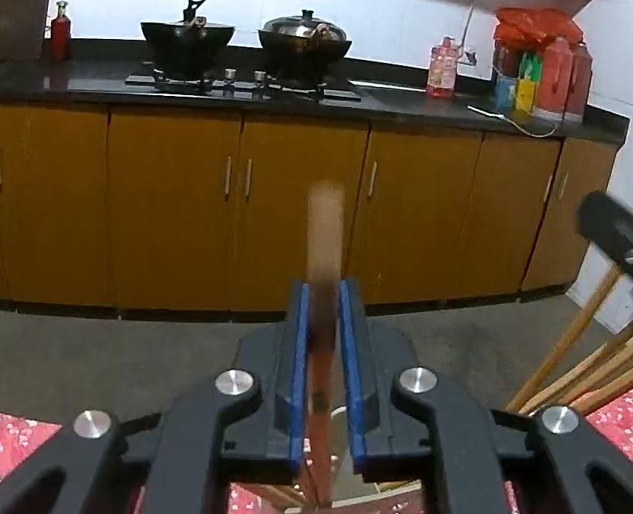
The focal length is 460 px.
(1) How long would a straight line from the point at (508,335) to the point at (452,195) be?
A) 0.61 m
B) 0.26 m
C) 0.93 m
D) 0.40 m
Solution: A) 0.61 m
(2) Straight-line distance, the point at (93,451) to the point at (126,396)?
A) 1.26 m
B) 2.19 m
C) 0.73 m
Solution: A) 1.26 m
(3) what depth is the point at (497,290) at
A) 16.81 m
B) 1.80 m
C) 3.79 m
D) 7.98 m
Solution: B) 1.80 m
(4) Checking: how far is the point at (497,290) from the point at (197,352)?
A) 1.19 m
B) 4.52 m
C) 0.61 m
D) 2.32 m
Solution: A) 1.19 m
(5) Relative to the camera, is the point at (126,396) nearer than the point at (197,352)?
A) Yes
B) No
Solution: A) Yes
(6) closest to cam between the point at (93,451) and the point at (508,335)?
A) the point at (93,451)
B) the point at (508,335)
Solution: A) the point at (93,451)
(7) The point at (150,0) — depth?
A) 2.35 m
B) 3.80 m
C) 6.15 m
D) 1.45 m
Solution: D) 1.45 m
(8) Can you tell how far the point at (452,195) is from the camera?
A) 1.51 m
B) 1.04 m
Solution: A) 1.51 m
